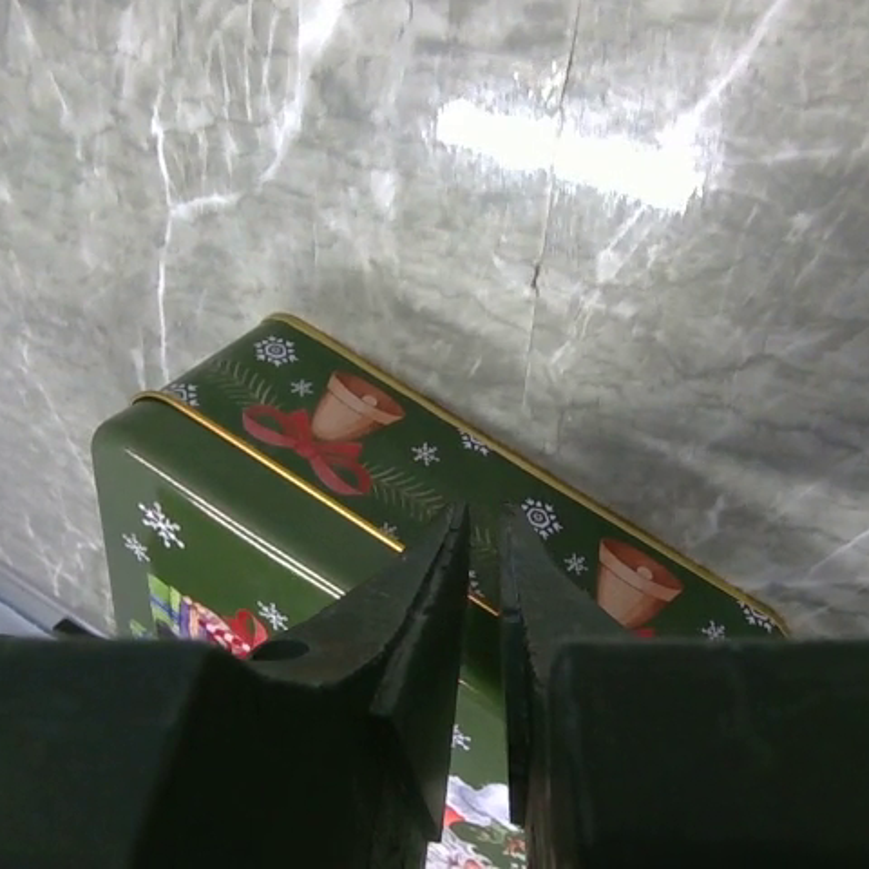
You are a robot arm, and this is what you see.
> How far away from the fingertips is the box seen at x=265, y=480?
4.8 centimeters.
